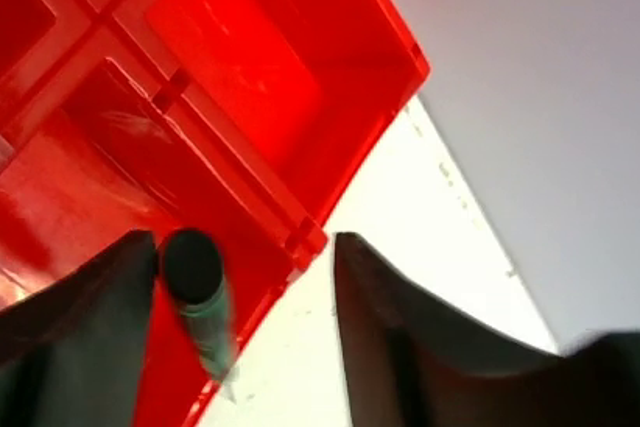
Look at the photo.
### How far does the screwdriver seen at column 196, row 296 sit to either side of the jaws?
Left 0.008 m.

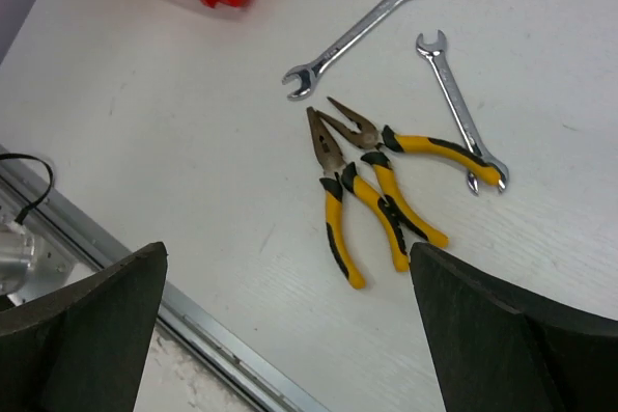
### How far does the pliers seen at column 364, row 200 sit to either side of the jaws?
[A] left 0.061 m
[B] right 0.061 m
[B]

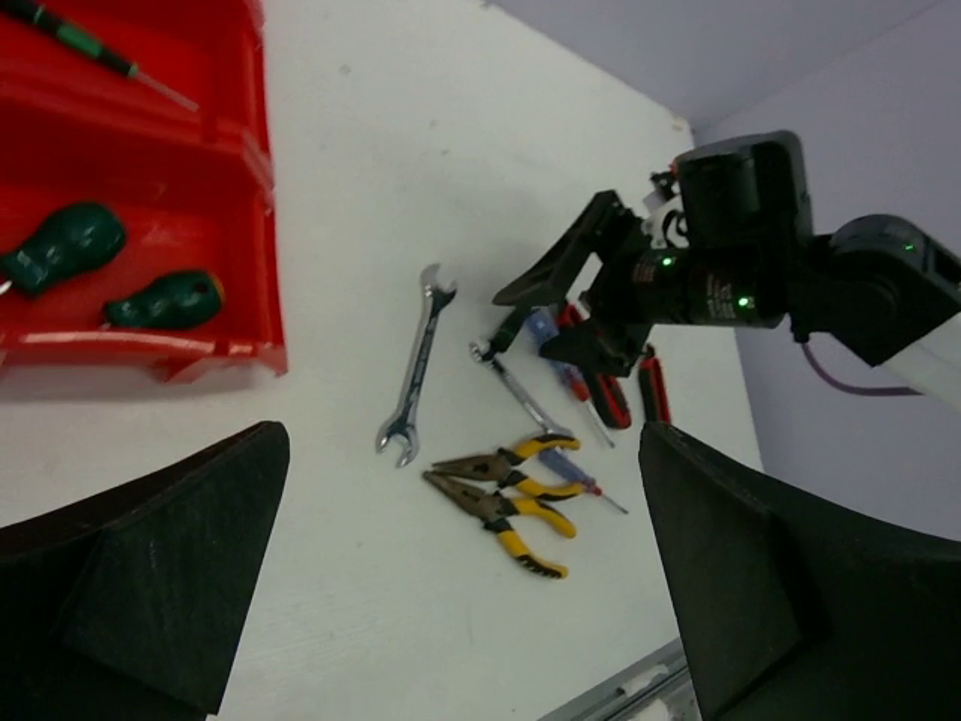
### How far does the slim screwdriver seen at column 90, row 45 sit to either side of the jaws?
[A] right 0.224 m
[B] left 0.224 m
[B]

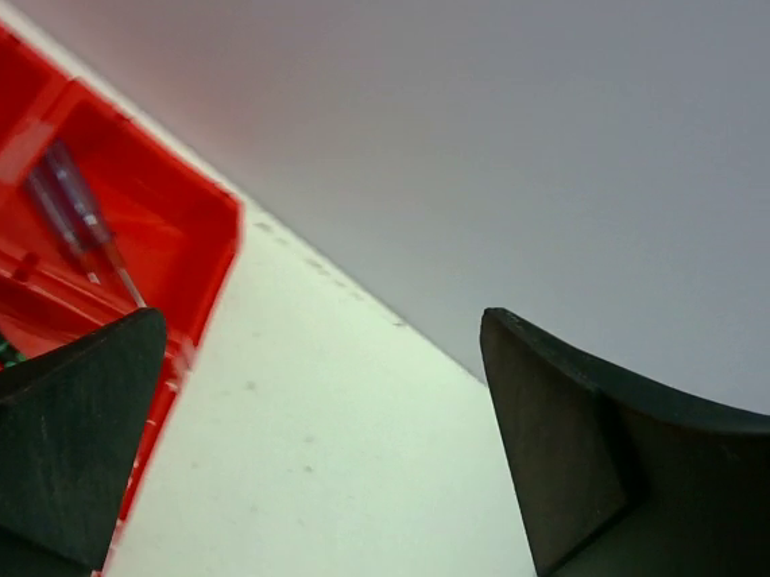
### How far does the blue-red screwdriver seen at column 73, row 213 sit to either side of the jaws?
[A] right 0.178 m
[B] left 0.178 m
[B]

